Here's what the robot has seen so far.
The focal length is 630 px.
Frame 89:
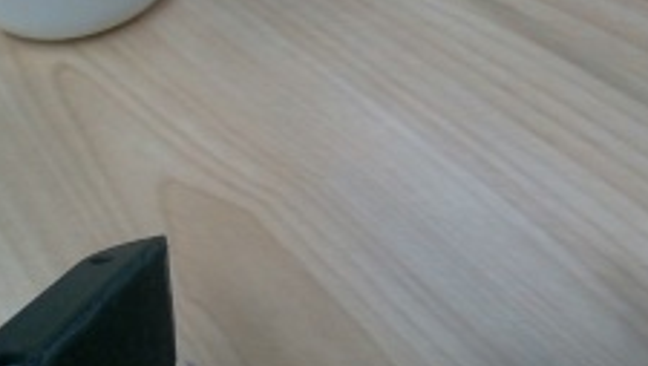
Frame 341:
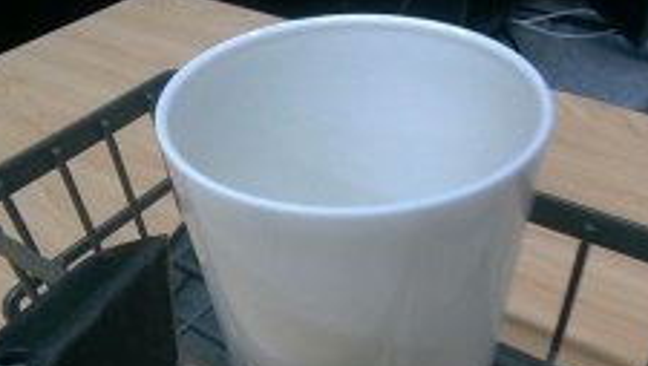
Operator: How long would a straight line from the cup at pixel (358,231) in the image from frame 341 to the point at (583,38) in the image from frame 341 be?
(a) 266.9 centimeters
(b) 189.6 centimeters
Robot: b
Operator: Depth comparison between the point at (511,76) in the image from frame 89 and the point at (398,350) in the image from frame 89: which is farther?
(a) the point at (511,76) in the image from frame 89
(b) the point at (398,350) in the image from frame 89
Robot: a
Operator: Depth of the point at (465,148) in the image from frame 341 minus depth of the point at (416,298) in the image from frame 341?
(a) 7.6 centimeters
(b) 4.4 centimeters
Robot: b
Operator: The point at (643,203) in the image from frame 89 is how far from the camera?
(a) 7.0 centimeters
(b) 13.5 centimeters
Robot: b
